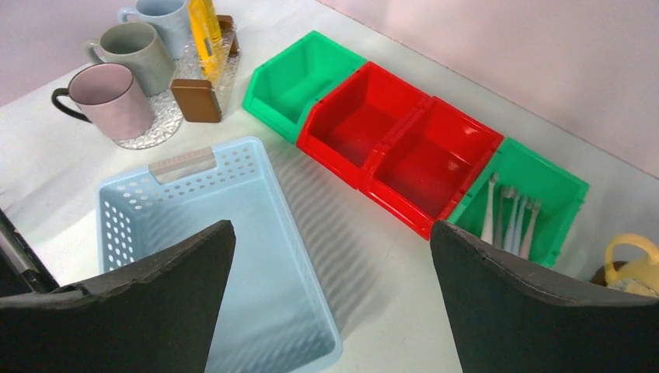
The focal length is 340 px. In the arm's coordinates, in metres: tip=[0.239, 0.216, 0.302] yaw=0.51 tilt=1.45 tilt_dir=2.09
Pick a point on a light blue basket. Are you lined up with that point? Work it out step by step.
Light blue basket: pixel (275, 336)
Going straight down, the gripper lands at: (334, 321)
Gap right in the image ~ -0.069 m
Gap up in the image ~ -0.001 m
Image right, in the arm's axes = (cos(yaw), sin(yaw)) = (cos(0.51), sin(0.51)) = (0.873, 0.488)
Image up, in the arm's axes = (-sin(yaw), cos(yaw)) = (-0.488, 0.873)
Move = gap right * image right + gap up * image up = -0.069 * (0.873, 0.488) + (-0.001) * (-0.488, 0.873) = (-0.060, -0.035) m
New position = tip + move = (0.239, 0.216) + (-0.060, -0.035) = (0.179, 0.181) m
Length of the move = sqrt((-0.060)**2 + (-0.035)**2) = 0.069 m
Lined up (within 0.02 m)? 0.069 >= 0.02, so no
